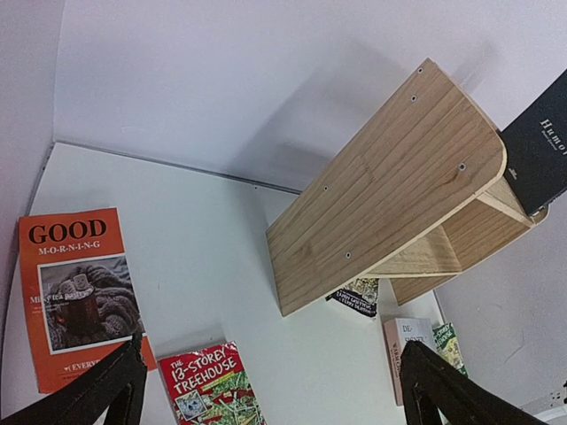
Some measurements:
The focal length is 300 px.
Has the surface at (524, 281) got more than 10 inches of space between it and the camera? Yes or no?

yes

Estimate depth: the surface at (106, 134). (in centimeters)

54.8 centimeters

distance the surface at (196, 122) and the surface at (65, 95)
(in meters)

0.275 meters

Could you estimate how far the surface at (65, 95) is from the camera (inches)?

17.6 inches

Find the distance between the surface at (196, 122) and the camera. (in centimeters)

58.5 centimeters

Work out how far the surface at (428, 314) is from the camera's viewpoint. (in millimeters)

810 millimeters

